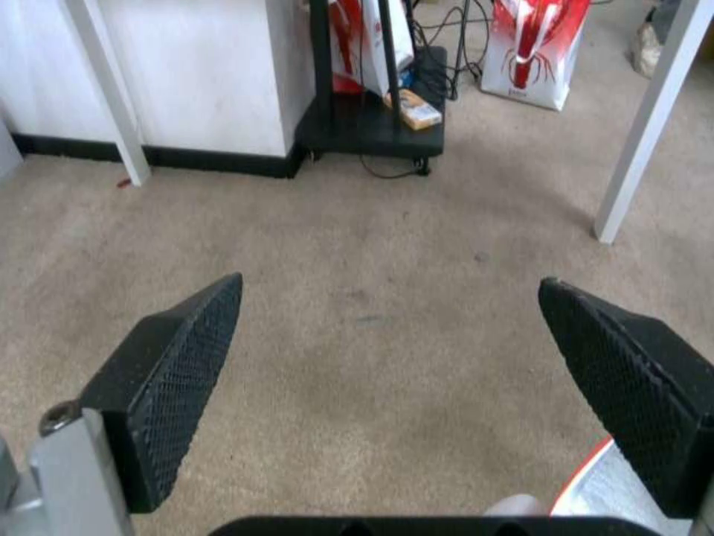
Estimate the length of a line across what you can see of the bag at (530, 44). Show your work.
Real size ≈ 27.6 cm
Edges: (491, 36), (576, 55)
Size in pixels = √((576 − 491)² + (55 − 36)²) = 87 px
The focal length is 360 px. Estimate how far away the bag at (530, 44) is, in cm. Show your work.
Depth = focal length × real size / size in pixels = 360 × 27.6 / 87 = 114.2 cm
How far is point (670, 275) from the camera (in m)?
0.726
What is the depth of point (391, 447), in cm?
52.9
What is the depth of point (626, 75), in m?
1.424
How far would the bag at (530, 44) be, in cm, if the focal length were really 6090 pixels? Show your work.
Depth = focal length × real size / size in pixels = 6090 × 27.6 / 87 = 1932.0 cm
